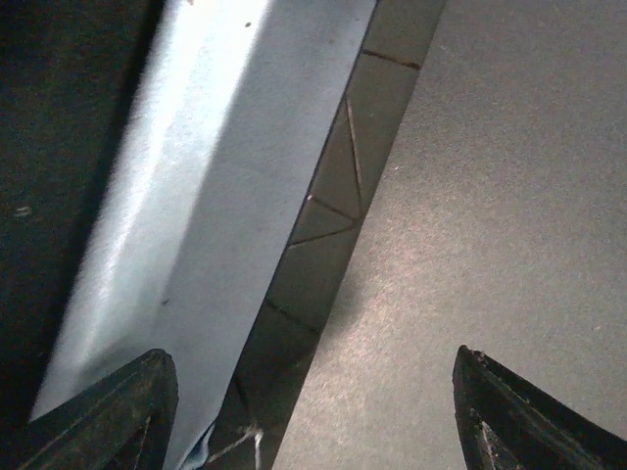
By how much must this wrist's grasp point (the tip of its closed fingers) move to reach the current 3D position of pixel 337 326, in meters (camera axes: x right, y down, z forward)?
(0.007, -0.006, 0.024)

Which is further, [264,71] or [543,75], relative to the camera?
[543,75]

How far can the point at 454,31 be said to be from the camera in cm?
11.8

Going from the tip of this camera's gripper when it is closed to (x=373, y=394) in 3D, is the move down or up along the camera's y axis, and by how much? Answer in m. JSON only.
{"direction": "down", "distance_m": 0.018}

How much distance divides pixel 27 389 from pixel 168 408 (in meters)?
0.029

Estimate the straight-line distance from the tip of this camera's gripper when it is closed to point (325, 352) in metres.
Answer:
0.024

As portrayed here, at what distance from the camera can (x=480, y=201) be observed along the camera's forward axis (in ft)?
0.423

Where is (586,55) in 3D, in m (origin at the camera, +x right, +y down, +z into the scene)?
(0.096, -0.064, 0.134)

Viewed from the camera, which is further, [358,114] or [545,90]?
[545,90]

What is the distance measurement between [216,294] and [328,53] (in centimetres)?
7.5

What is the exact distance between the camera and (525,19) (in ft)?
0.409

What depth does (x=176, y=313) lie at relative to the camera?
0.104 m

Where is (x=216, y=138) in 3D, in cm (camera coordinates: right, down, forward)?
(-2.6, -2.6, 10.0)

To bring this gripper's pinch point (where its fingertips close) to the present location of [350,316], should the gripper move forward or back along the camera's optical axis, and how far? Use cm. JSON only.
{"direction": "forward", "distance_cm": 2.5}

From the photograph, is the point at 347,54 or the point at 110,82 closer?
the point at 110,82

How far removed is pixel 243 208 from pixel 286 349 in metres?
0.042

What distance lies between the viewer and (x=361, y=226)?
0.087 metres

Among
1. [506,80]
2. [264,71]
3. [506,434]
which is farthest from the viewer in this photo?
[506,80]

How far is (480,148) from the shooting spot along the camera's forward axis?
12.6cm

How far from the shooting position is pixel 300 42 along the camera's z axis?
105 millimetres

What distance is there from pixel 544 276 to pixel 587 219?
0.028 m

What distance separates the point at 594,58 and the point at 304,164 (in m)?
0.114

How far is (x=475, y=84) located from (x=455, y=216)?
0.043 metres

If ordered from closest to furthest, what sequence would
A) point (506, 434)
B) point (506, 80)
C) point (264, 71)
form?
point (506, 434)
point (264, 71)
point (506, 80)

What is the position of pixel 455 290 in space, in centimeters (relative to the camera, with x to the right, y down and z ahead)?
(4.8, 1.8, 13.1)

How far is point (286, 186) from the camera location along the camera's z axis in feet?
0.358

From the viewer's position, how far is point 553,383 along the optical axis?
150 millimetres
